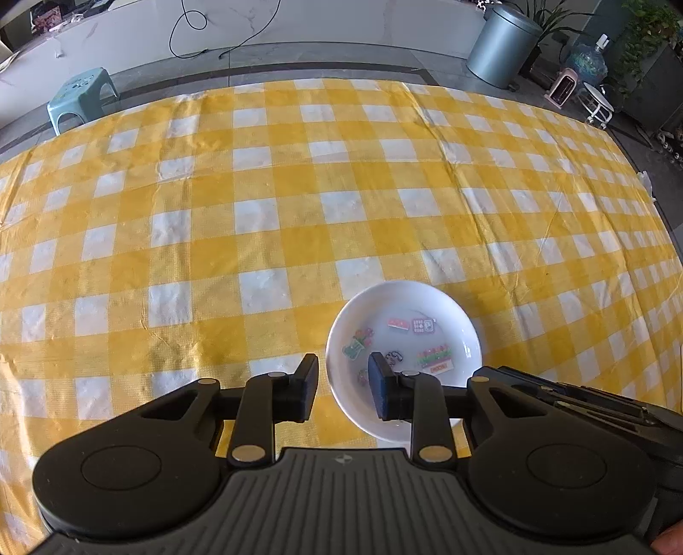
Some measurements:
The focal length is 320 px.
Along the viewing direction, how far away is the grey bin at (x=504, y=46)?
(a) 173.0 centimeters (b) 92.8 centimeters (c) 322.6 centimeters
b
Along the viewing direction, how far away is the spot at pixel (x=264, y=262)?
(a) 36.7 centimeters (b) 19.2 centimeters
b
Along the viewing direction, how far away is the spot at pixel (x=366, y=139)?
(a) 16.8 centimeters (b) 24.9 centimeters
b
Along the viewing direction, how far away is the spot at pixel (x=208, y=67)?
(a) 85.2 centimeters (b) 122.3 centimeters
a
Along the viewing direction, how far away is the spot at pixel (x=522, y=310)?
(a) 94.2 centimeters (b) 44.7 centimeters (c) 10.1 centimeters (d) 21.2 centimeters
d
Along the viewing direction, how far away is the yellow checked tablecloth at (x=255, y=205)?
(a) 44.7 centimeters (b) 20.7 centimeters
b
